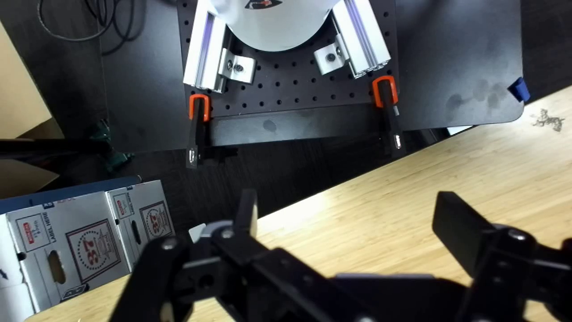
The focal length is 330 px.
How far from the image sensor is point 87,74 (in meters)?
1.421

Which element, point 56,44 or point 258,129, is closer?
point 258,129

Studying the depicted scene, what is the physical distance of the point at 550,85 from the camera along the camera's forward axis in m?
1.142

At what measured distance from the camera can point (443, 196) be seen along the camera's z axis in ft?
0.499

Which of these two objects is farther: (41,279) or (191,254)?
(41,279)

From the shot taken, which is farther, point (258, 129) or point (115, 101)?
point (115, 101)

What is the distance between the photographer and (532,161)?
0.488 m

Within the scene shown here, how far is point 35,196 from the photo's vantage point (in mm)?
892

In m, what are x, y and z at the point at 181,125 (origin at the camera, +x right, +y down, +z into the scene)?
(-0.168, -0.059, 0.523)

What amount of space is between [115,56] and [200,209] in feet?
3.021

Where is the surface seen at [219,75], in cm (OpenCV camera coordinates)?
(-9.7, -12.5, 47.2)

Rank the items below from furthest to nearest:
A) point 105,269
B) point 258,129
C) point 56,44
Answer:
point 56,44
point 105,269
point 258,129

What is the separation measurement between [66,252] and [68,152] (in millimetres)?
475

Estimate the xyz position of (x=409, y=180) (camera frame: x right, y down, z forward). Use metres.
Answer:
(0.193, 0.027, 0.516)

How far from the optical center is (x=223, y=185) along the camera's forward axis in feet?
4.404

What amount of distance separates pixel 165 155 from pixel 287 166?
522mm

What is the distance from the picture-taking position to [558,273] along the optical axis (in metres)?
0.111

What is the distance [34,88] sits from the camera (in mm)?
1085

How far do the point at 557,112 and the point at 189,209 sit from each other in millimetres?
1235

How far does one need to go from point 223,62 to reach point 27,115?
1.006 m

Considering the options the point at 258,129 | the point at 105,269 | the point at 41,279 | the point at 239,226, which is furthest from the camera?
the point at 105,269

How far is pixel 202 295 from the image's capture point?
0.114m

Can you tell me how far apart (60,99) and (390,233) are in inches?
60.72
